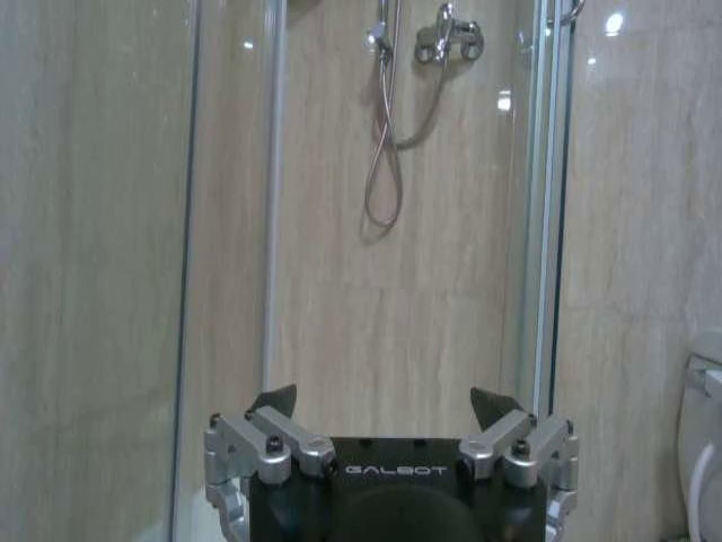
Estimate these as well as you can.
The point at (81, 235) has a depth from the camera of 61.5 centimeters.
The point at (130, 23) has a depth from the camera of 66.9 centimeters.
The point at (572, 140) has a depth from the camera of 102.4 centimeters.
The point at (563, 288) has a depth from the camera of 101.3 centimeters.
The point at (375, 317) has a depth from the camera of 112.1 centimeters.
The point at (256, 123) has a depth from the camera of 112.0 centimeters.
